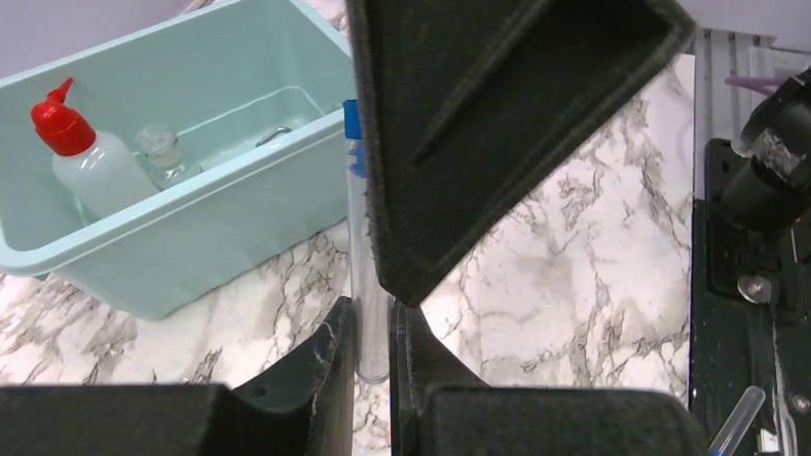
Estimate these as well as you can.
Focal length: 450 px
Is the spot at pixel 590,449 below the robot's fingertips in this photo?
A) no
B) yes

B

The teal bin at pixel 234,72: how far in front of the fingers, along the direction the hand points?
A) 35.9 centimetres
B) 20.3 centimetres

A

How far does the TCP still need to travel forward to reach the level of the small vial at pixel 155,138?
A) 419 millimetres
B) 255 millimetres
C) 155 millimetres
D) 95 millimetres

B

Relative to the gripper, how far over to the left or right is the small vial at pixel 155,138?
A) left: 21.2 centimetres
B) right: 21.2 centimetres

A

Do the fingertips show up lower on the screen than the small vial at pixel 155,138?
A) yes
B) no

A

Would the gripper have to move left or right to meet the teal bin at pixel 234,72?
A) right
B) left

B

